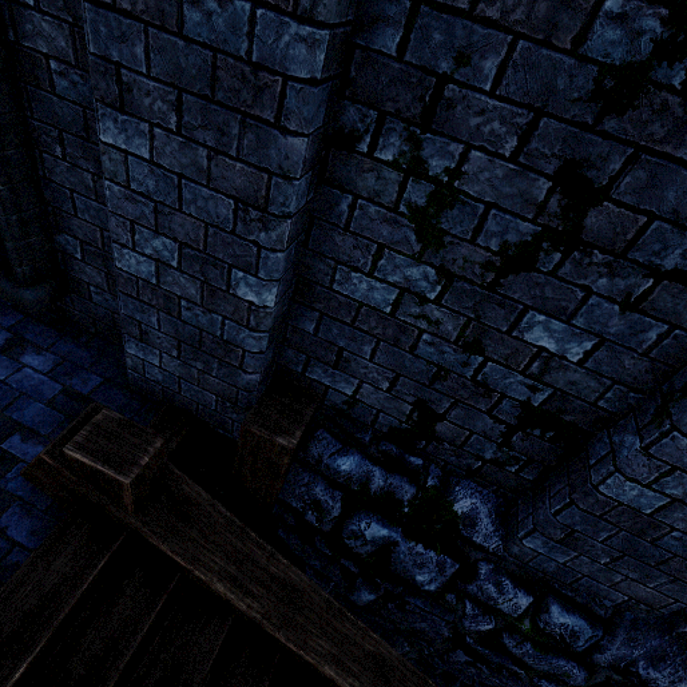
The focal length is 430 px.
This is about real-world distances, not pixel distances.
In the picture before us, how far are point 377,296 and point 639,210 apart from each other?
1201mm

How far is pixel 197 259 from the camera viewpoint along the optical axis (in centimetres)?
221

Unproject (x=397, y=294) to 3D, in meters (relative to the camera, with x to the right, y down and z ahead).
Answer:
(0.29, -0.27, 2.28)

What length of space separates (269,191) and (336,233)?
46 centimetres

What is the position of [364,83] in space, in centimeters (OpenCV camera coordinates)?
(8, -107, 169)

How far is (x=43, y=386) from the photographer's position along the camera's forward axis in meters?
3.08

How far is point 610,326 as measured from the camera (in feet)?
6.58

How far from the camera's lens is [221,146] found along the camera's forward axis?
1.76 m

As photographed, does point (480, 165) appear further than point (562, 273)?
No

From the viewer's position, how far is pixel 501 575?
2969 millimetres

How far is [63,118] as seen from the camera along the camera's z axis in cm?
227

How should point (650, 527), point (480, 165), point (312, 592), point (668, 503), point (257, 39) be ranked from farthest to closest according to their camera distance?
point (312, 592) > point (650, 527) > point (668, 503) > point (480, 165) > point (257, 39)

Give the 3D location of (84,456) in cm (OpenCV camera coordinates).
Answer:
(-125, 54, 206)

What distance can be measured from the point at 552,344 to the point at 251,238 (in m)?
1.57

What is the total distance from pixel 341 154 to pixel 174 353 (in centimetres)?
169

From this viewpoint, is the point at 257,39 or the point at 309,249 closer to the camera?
the point at 257,39

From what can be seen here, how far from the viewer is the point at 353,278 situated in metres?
2.31

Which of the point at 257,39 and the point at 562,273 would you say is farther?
the point at 562,273

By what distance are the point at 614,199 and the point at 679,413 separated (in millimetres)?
975

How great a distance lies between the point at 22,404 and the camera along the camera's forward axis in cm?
296

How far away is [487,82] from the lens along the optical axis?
1560 millimetres

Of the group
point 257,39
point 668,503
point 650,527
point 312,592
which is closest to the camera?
point 257,39

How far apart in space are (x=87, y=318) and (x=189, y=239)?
182 centimetres
